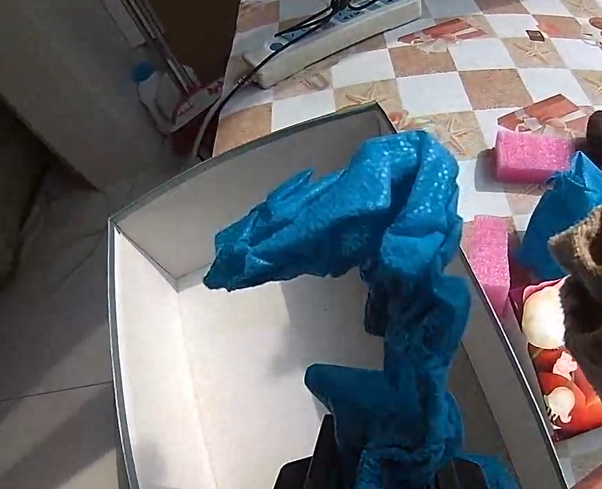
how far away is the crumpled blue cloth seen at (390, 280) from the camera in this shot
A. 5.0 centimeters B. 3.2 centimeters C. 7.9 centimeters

C

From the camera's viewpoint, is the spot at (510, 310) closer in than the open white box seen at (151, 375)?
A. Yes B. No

A

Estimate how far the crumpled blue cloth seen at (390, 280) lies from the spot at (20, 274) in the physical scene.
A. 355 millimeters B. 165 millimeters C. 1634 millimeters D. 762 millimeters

C

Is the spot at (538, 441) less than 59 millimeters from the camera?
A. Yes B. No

B

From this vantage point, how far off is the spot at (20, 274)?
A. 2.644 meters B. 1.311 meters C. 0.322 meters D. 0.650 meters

B

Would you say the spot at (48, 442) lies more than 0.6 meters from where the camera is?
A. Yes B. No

A

